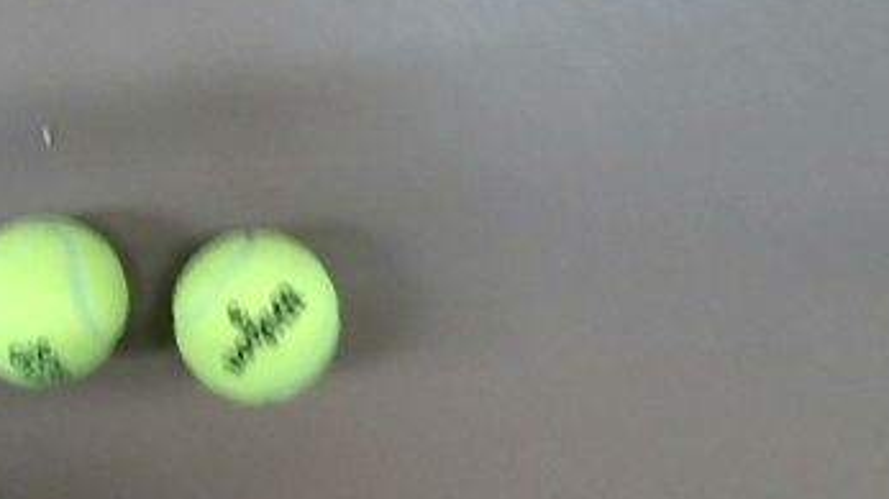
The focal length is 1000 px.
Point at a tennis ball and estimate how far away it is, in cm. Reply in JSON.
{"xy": [257, 303], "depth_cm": 38.0}
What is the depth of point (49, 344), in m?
0.379
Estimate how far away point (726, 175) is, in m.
0.421
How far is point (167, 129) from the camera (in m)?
0.421
